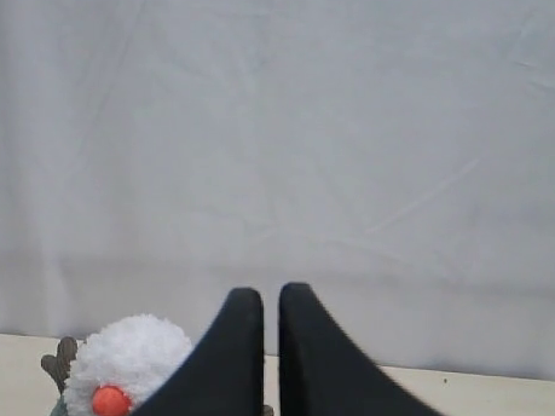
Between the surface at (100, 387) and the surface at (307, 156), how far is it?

0.388 metres or so.

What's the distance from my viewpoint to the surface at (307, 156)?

0.732 metres.

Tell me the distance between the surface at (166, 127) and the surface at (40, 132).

roughly 0.168 metres

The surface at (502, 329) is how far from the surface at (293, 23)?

Best guess: 0.459 metres.

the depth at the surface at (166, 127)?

The depth is 0.740 metres.

